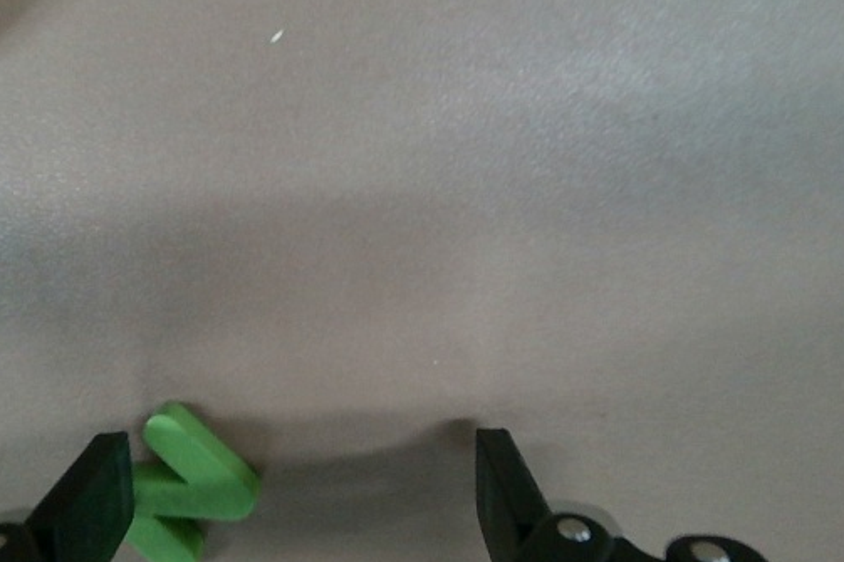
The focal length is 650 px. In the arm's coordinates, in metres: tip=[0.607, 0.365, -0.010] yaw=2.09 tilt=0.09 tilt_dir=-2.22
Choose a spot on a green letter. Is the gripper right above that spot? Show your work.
Green letter: at (187, 490)
Spot straight below the gripper: (303, 447)
Gap right in the image ≈ -0.026 m
Gap up in the image ≈ -0.006 m
Image right, in the arm's axes = (cos(yaw), sin(yaw)) = (cos(2.09), sin(2.09)) = (-0.496, 0.868)
Image up, in the arm's axes = (-sin(yaw), cos(yaw)) = (-0.868, -0.496)
Move = gap right × image right + gap up × image up = -0.026 × (-0.496, 0.868) + (-0.006) × (-0.868, -0.496) = (0.018, -0.020) m
New position = tip + move = (0.607, 0.365) + (0.018, -0.020) = (0.625, 0.345) m
Distance to move = √(0.018² + (-0.020)²) = 0.027 m
Lined up (within 0.02 m)? 0.027 ≥ 0.02, so no
